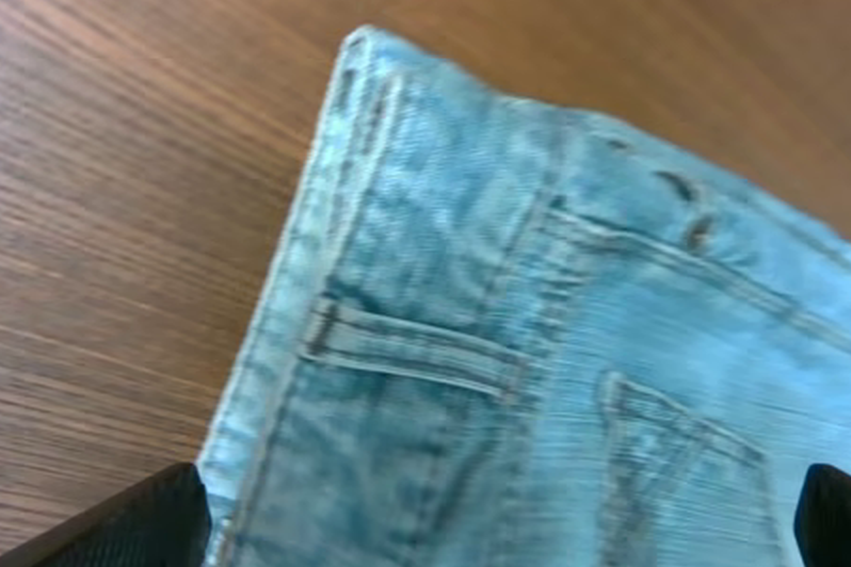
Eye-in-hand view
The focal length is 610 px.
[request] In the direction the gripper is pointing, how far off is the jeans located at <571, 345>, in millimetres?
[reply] Something like 112mm.
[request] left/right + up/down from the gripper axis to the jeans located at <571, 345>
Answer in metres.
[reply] You'd move 0.02m to the right and 0.04m down.
